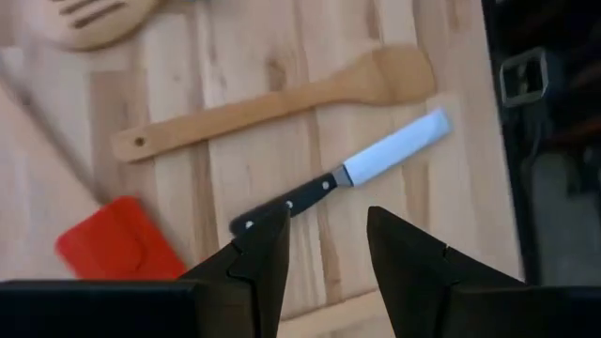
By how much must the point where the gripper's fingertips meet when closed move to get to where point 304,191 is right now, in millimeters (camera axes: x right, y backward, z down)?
(-8, -154, -3)

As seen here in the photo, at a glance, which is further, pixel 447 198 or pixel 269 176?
pixel 447 198

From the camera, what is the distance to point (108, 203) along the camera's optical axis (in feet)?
0.770

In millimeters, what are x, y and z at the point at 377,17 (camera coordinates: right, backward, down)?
(77, -313, -160)

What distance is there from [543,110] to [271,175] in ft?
1.060

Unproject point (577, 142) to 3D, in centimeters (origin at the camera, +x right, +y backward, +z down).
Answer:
(32.8, -36.0, -3.6)

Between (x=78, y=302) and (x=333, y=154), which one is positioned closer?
(x=78, y=302)

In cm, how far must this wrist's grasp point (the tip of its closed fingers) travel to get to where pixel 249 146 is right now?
17.2

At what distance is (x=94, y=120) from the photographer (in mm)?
237

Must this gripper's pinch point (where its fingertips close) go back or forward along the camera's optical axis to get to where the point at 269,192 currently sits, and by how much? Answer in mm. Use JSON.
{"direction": "forward", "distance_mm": 159}

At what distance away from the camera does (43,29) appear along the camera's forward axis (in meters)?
0.230

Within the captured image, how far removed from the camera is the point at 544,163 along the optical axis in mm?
351

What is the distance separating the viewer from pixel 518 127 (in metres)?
0.348

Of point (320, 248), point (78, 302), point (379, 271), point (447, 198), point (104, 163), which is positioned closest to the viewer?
point (78, 302)

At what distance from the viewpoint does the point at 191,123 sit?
0.252m

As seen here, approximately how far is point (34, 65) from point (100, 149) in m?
0.079

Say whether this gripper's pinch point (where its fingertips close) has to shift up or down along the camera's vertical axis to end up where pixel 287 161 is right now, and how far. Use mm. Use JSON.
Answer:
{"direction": "up", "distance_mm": 28}

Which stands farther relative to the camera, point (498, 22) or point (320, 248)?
point (498, 22)

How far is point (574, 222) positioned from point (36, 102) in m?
0.548

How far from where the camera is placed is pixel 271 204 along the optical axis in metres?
0.260

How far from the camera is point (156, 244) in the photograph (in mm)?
236

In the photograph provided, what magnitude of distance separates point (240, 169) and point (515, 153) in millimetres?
306

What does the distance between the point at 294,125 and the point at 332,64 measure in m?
0.074

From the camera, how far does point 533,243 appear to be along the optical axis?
13.28 inches

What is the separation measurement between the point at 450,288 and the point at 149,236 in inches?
9.16

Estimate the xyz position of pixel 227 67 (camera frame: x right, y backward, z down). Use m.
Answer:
(-0.066, -0.269, -0.093)

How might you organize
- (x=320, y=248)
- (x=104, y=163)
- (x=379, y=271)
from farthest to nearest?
(x=320, y=248), (x=104, y=163), (x=379, y=271)
